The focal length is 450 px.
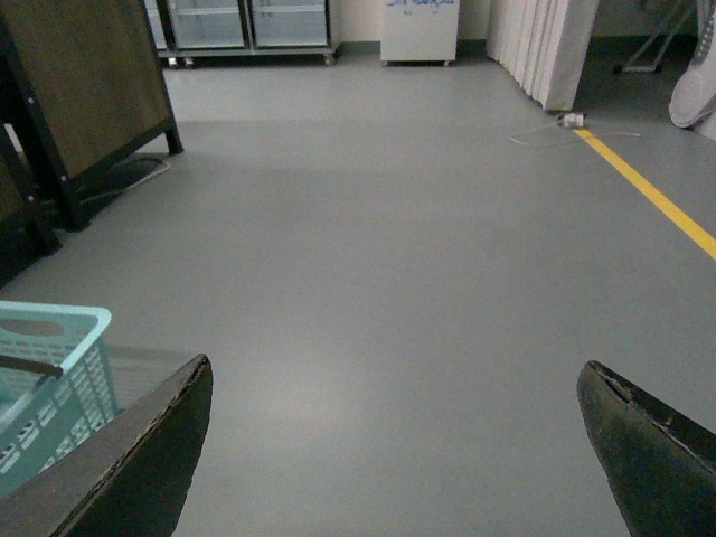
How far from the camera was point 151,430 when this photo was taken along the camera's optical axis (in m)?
0.074

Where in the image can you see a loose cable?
[558, 123]

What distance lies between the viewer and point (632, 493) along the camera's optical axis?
0.083 meters

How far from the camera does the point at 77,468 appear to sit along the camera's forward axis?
6.5cm

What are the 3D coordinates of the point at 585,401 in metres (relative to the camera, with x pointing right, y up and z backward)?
(0.050, -0.028, -0.097)

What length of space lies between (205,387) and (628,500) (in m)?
0.087

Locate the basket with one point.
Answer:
[49, 379]

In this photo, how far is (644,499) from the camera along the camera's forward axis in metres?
0.080

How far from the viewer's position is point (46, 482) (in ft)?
0.207

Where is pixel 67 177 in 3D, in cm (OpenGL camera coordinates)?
(-80.4, 26.7, -122.1)

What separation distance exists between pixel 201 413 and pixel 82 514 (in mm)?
33

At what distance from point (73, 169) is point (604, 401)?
1.471 meters

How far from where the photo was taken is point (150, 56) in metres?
1.594

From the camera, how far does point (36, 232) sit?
1.148 meters

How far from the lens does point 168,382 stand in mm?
86

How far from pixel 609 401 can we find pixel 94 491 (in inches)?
3.60
